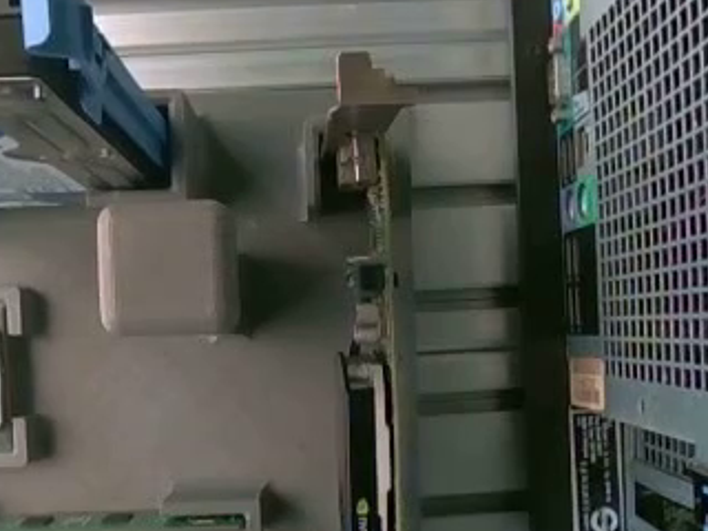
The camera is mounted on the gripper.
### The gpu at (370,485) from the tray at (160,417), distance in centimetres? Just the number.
10.8

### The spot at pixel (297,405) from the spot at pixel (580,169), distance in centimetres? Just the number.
13.3

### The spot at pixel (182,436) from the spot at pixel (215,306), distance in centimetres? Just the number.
15.0

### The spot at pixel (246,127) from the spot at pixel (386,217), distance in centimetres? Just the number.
10.2

